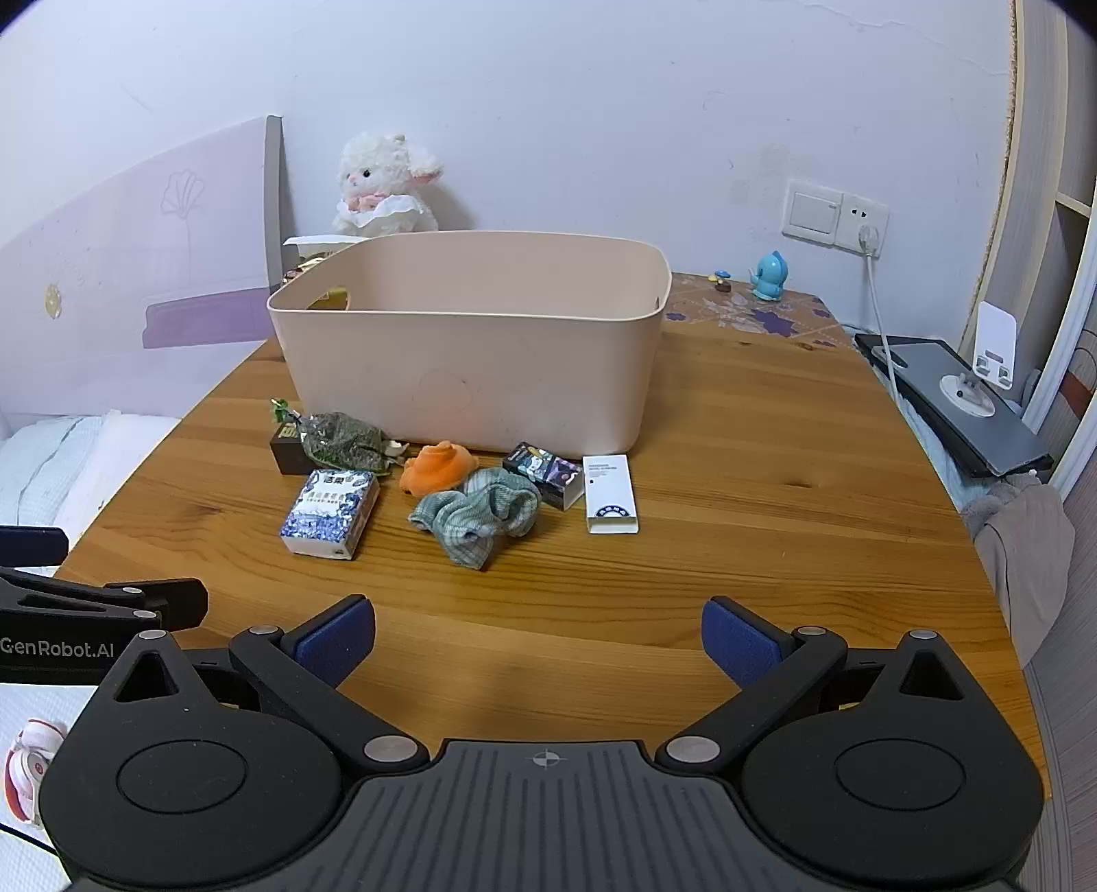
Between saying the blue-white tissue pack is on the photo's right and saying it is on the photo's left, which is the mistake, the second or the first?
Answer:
The first.
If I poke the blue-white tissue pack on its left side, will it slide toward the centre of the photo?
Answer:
Yes.
